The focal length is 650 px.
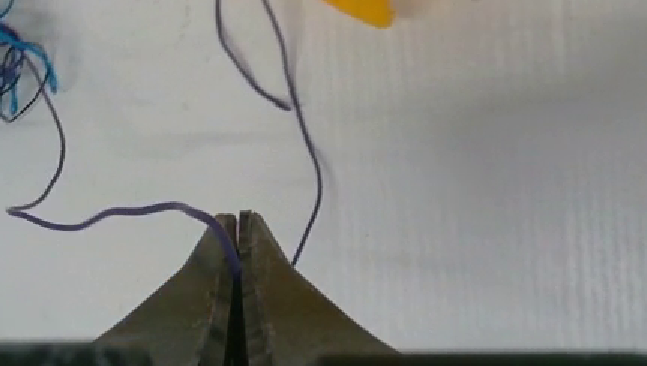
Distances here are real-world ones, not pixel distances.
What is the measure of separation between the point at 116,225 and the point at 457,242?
0.182 metres

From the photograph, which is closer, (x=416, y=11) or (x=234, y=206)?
(x=416, y=11)

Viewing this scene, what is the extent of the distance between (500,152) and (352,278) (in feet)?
0.273

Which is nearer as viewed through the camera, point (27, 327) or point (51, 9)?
point (51, 9)

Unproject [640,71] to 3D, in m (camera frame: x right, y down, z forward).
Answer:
(0.097, -0.035, 0.211)

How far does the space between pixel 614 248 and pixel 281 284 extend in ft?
0.545

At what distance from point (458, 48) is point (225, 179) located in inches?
4.76

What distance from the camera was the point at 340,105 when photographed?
26.1 cm

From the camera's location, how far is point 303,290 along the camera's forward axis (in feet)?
0.317

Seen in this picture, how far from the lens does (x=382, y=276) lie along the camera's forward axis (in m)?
0.272

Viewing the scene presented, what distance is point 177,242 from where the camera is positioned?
321mm

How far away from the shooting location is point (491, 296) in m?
0.252

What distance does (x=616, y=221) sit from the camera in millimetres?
226

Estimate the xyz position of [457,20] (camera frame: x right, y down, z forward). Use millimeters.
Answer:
(46, -57, 232)

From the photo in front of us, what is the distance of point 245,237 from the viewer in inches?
4.79

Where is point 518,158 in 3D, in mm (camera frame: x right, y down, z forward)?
(67, -9, 235)

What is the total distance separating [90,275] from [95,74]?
117 mm

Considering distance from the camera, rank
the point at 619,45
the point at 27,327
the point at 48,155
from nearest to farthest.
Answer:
the point at 619,45 → the point at 48,155 → the point at 27,327

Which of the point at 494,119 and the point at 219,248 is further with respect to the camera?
the point at 494,119

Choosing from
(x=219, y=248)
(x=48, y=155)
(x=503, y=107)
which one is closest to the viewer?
(x=219, y=248)

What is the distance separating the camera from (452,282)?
258 mm

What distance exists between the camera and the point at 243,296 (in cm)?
9.3

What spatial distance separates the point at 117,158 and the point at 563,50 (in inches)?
8.52
